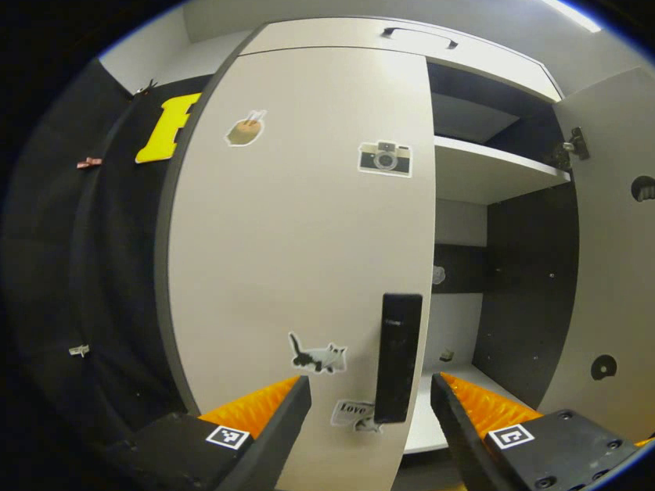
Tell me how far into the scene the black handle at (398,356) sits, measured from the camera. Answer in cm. Roughly 17.0 centimetres
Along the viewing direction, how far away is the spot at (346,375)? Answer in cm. Roughly 20.6 centimetres
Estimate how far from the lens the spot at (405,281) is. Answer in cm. Roughly 20.6 centimetres
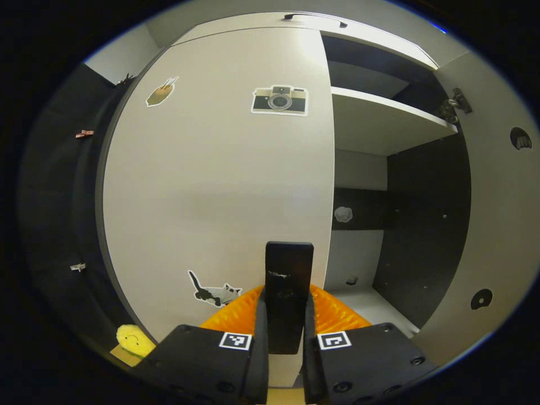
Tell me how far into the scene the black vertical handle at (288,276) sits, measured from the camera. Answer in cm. Roughly 10.8 centimetres
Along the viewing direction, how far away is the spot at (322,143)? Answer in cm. Roughly 13.6 centimetres
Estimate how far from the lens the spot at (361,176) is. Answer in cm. Roughly 41.9 centimetres
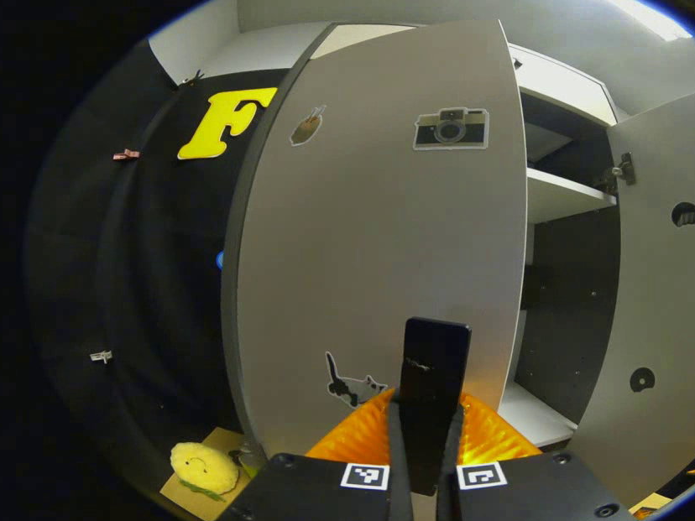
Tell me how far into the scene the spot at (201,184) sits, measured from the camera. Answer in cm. Roughly 65.9 centimetres
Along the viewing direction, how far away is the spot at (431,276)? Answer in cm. Roughly 15.3 centimetres
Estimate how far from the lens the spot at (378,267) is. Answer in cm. Roughly 17.5 centimetres
